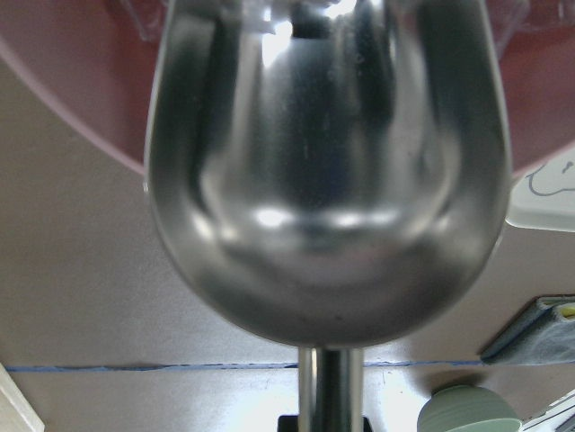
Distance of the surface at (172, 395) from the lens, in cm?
45.8

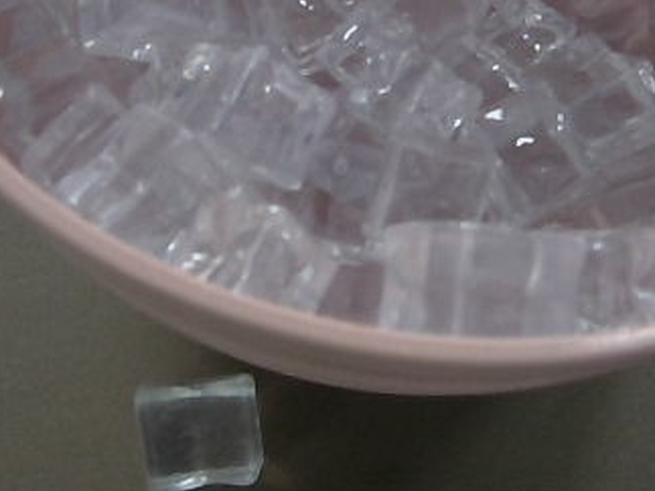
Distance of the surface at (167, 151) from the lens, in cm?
15.5

